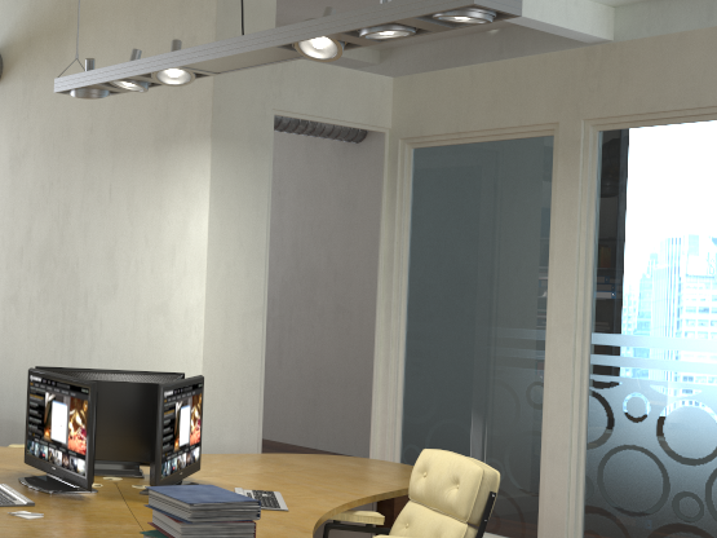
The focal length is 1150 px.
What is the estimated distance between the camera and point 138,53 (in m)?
6.38

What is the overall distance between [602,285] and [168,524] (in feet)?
14.3

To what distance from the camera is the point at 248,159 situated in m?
7.96

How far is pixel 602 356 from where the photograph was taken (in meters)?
7.93

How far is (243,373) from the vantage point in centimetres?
795

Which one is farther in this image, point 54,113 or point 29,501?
point 54,113

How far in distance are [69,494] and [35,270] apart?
4146mm

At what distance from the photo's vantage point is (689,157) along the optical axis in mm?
7632

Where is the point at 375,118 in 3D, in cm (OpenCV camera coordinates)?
(11, -113, 891)

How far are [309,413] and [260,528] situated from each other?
8.56m

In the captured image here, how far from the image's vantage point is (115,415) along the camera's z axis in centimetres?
598

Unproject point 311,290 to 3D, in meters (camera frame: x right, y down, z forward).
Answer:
(-0.54, 0.25, 13.53)

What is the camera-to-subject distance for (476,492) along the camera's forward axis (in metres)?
5.44

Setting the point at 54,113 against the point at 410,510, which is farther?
the point at 54,113

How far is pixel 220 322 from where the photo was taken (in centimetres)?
779

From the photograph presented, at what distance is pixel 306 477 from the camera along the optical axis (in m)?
6.41

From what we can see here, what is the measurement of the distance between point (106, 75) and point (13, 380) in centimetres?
386

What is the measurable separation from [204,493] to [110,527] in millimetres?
566

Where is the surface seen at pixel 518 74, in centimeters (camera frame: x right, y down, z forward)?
(104, -132, 833)

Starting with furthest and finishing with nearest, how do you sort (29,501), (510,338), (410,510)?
(510,338), (410,510), (29,501)

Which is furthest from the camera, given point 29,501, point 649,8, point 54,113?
point 649,8

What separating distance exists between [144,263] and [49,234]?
50.2 inches
